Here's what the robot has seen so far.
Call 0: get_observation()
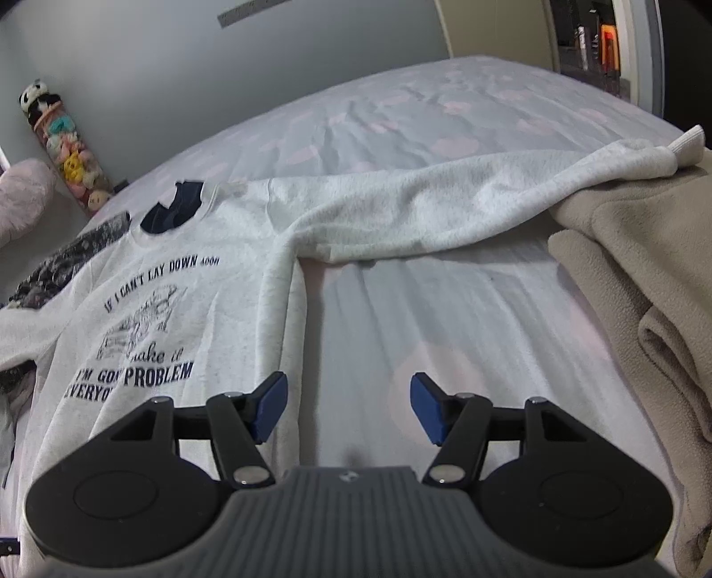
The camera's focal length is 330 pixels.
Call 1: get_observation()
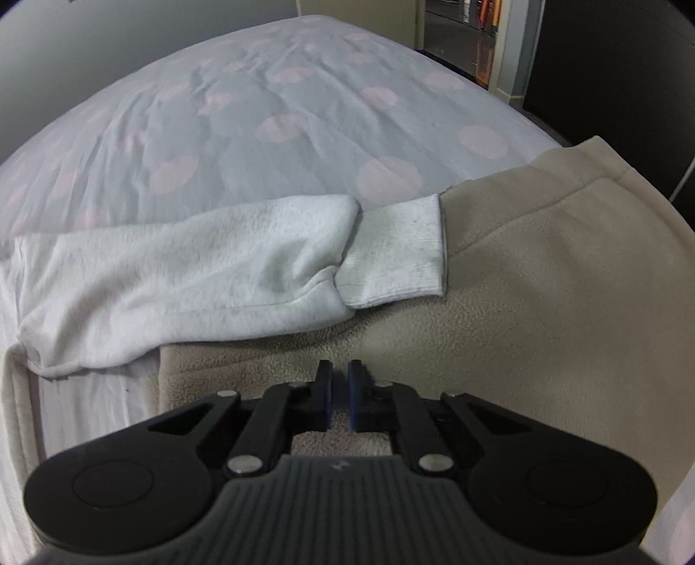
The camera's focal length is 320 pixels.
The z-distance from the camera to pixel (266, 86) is 0.47 m.
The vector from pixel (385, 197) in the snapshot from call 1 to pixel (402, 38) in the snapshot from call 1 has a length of 2.08 m.
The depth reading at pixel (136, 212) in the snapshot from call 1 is 0.33 m.
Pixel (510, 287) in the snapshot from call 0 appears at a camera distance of 0.24 m.
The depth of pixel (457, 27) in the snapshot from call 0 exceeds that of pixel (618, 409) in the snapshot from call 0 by 1.17 m.
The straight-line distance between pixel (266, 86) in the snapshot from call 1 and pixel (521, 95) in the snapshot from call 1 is 1.47 m.
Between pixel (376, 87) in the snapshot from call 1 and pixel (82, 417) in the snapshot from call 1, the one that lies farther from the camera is pixel (376, 87) in the snapshot from call 1.
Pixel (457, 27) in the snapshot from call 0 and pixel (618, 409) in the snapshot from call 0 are 2.01 m apart.
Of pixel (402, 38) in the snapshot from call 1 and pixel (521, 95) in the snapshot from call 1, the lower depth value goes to pixel (521, 95) in the snapshot from call 1.
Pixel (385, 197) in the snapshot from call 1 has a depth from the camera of 0.31 m.
